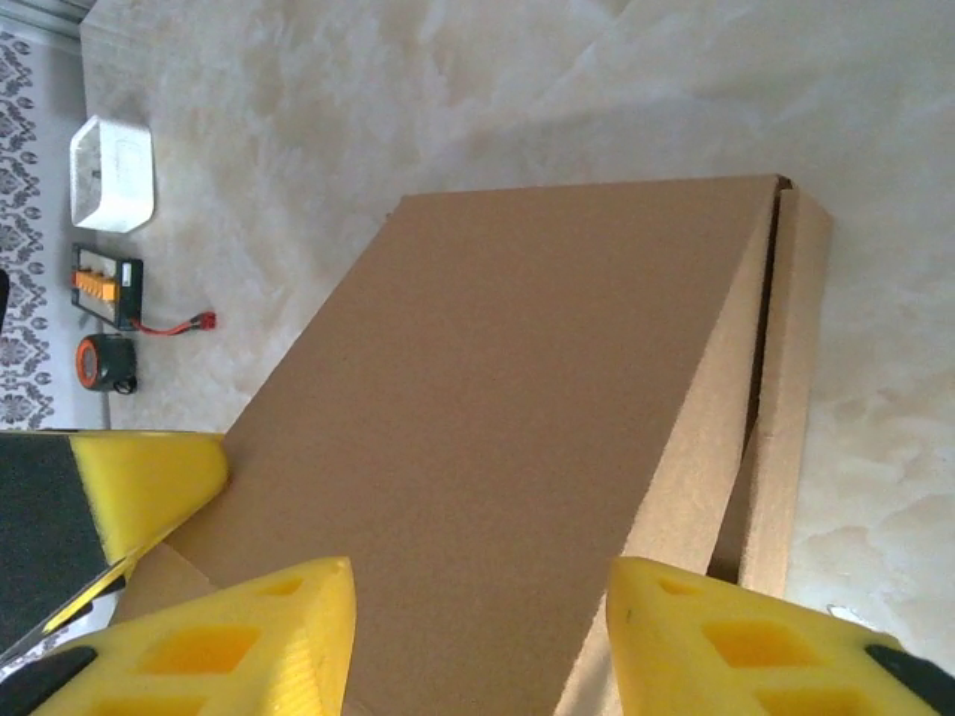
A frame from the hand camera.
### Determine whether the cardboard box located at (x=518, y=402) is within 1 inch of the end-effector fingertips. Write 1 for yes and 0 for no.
0

